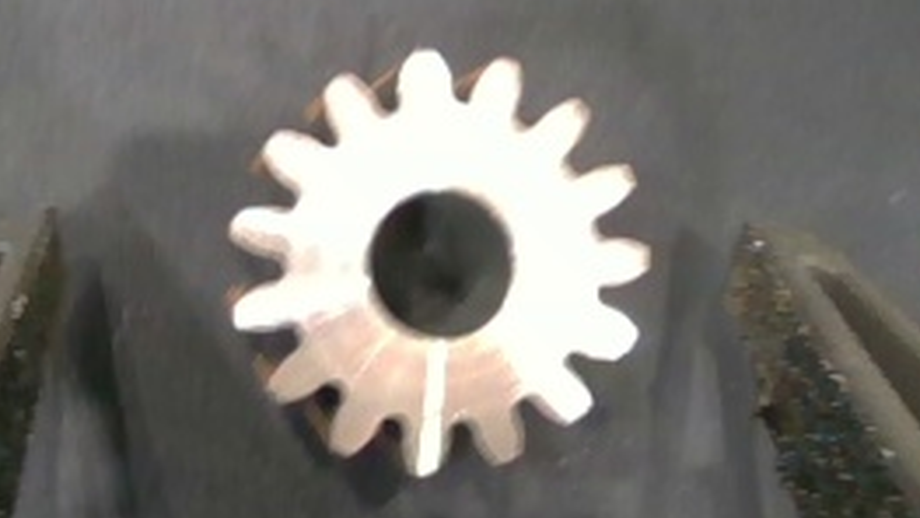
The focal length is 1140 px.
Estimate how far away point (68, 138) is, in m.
0.14
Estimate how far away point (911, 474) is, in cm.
8.7
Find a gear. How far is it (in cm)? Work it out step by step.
Position in the image: (428, 369)
Edge pixels: (323, 106), (546, 415)
Span in the image = √((546 − 323)² + (415 − 106)²) = 381 px
Actual span ≈ 4.1 cm
Depth = focal length × actual span / span in the image = 1140 × 4.1 / 381 = 12.3 cm
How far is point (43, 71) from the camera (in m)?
0.14
